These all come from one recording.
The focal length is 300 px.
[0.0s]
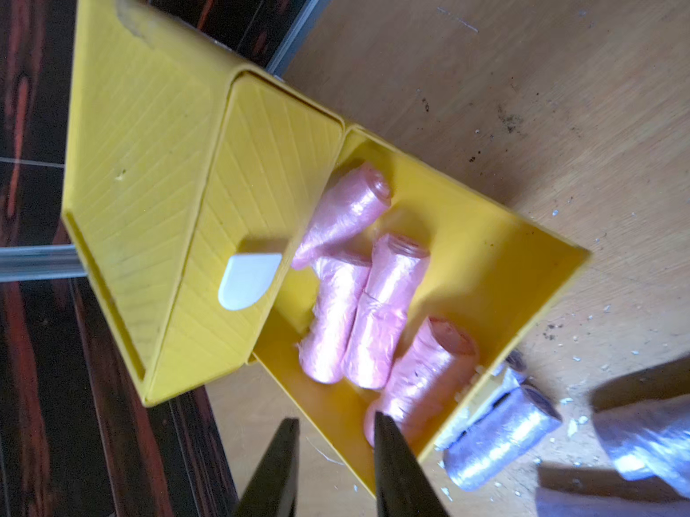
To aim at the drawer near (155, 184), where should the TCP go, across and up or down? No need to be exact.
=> Left by 0.09 metres, up by 0.05 metres.
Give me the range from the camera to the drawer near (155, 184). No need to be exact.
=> ~0.16 metres.
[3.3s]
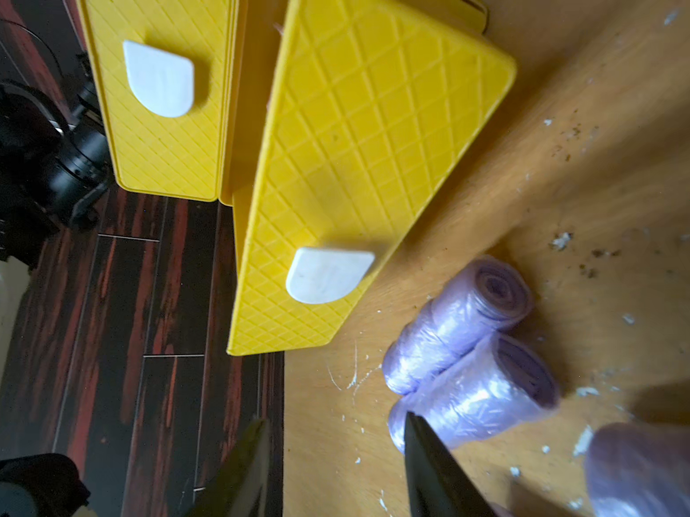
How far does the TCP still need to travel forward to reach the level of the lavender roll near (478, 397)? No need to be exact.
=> ~0.03 metres.
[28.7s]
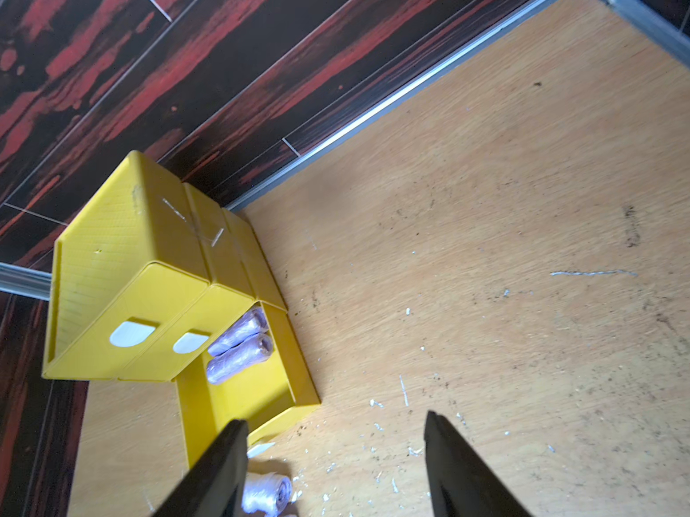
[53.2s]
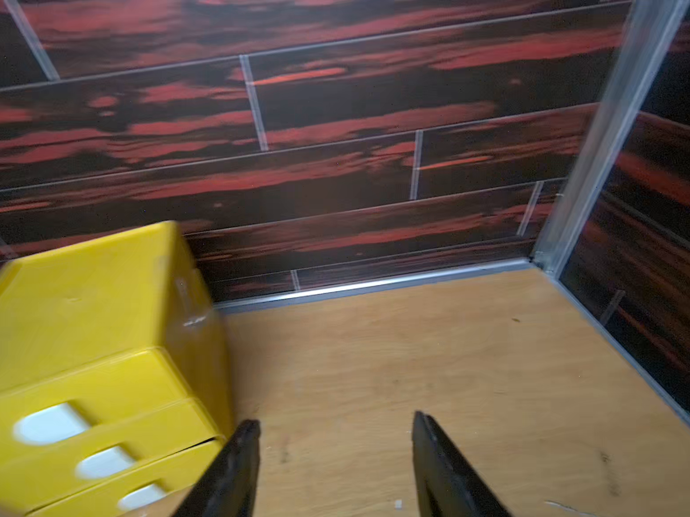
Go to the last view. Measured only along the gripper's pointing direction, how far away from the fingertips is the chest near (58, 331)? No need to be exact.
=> ~0.14 metres.
